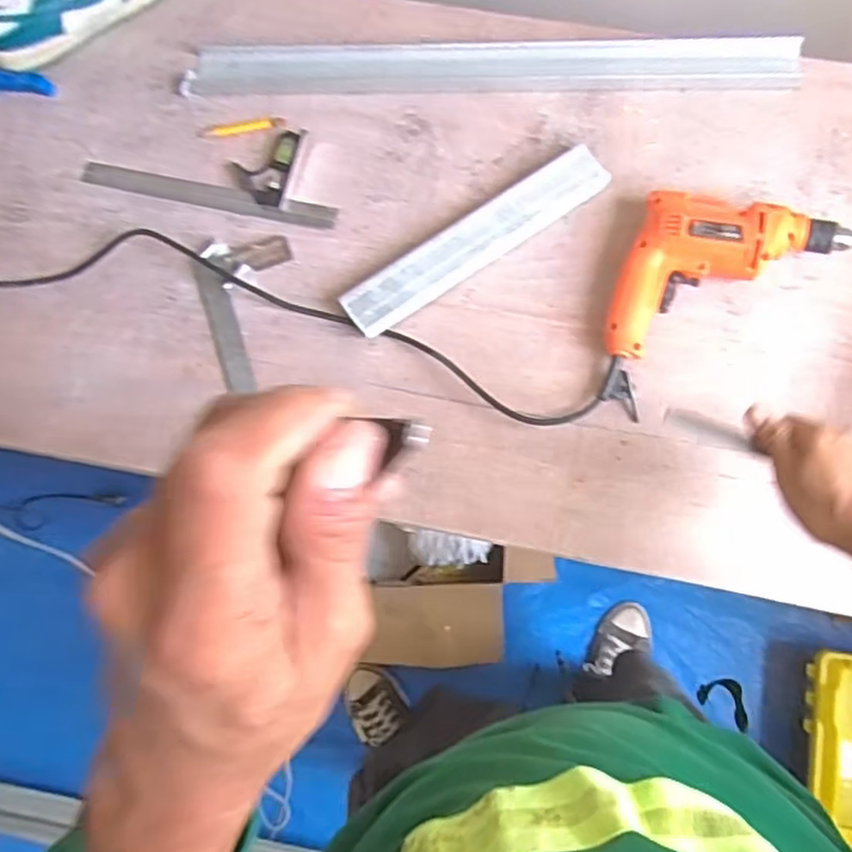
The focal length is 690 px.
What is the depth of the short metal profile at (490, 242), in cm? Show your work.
Edges: (352, 320), (600, 161)
True size: about 31.3 cm
Size in the image = sqrt((600 - 352)^2 + (320 - 161)^2) = 295 px
Distance = focal length * true size / size in the image = 690 * 31.3 / 295 = 73.2 cm
